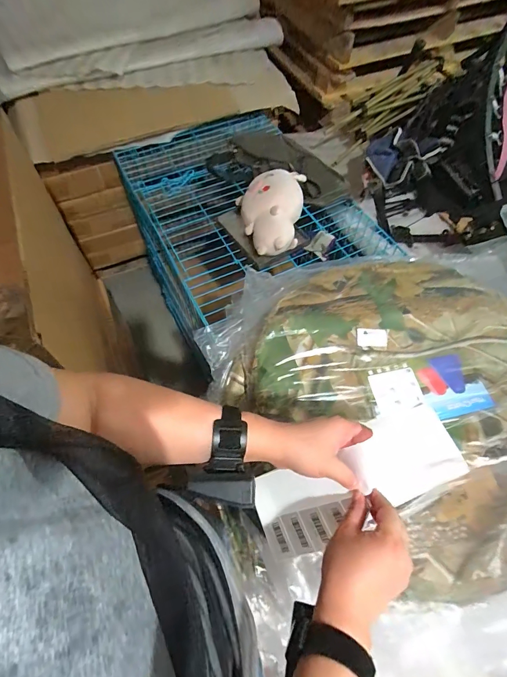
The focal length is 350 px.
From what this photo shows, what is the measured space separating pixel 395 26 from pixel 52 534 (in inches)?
79.26

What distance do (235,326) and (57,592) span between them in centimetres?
57.2

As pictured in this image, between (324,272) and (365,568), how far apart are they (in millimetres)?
516

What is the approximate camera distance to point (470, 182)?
3.624ft

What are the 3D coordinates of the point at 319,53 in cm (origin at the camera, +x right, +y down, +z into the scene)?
(29.0, -125.2, 154.4)

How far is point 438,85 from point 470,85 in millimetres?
107

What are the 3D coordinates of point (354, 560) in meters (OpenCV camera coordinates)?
(0.092, 0.202, 0.319)

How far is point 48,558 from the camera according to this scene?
0.550ft

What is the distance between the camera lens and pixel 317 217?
101.0 centimetres

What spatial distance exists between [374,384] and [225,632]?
1.300 feet

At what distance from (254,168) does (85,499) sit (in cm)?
107.5

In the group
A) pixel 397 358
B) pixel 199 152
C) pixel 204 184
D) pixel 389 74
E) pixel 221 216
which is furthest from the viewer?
pixel 389 74

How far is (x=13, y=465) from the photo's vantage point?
0.181 meters

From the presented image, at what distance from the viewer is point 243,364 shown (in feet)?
2.139

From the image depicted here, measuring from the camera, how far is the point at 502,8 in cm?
154.8

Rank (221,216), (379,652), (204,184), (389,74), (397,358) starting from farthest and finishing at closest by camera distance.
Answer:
(389,74), (204,184), (221,216), (397,358), (379,652)

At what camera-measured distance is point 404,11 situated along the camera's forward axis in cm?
140.9

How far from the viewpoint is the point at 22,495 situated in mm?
181

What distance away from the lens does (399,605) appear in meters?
0.475

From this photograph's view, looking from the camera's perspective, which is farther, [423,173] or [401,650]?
[423,173]

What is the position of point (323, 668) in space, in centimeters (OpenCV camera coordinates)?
(5.3, 25.0, 26.7)

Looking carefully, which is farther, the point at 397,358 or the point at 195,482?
the point at 397,358

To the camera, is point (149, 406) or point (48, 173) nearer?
point (149, 406)
